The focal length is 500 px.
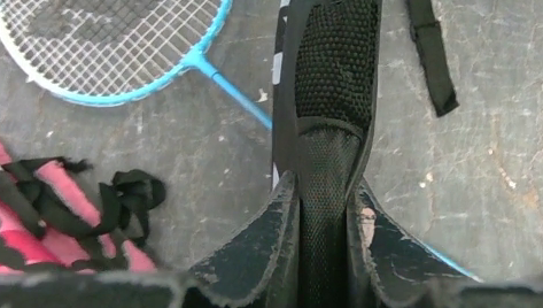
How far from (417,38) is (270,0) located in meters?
0.13

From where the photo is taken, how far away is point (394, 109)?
37.4cm

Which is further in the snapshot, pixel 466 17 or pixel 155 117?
pixel 155 117

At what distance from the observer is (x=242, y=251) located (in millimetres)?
90

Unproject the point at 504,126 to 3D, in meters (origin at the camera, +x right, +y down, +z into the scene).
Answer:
(0.175, -0.020, 0.354)

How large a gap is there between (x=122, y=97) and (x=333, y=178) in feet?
1.05

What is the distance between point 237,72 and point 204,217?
0.385 ft

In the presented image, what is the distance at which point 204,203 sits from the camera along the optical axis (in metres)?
0.39

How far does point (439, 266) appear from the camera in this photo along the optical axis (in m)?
0.08

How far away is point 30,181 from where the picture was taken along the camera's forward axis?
389mm

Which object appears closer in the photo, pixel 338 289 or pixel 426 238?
pixel 338 289

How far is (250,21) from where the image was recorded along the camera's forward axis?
413 millimetres

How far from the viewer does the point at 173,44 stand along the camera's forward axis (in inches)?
15.86

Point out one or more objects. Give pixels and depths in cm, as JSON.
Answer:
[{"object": "black cover", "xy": [332, 62], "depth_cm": 11.4}]

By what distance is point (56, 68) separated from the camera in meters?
0.42

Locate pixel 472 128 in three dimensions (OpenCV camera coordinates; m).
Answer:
(0.151, -0.019, 0.359)

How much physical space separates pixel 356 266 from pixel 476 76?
32.6cm

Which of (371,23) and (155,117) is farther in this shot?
(155,117)
